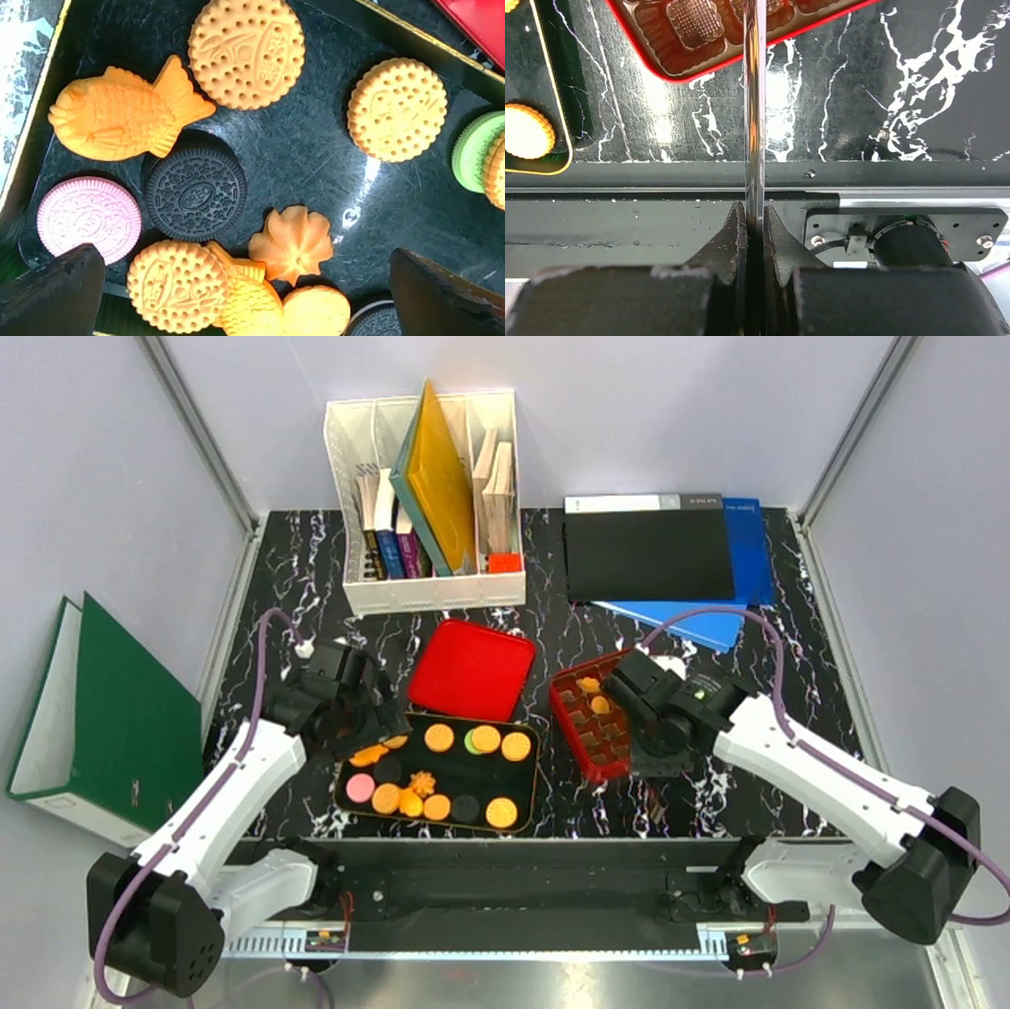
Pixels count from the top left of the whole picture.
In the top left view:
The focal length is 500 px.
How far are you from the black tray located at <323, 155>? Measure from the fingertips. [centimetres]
10.4cm.
